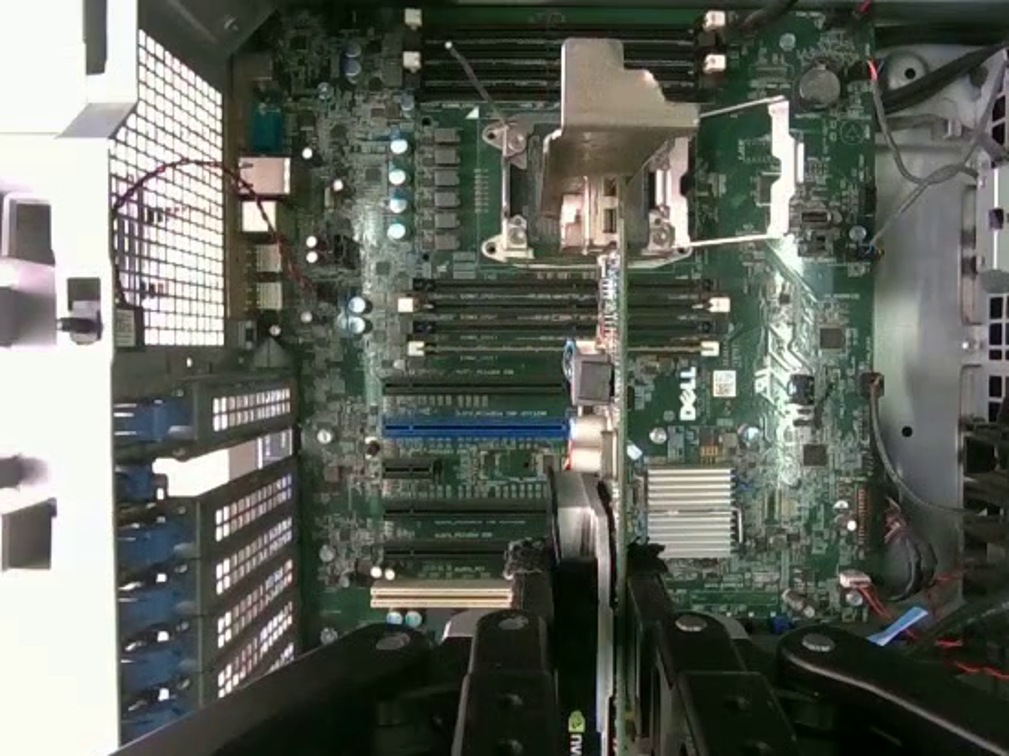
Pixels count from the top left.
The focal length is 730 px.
| the processor socket-the card closer to camera | card |
| the small finned heat sink camera distance (inches) | 14 |
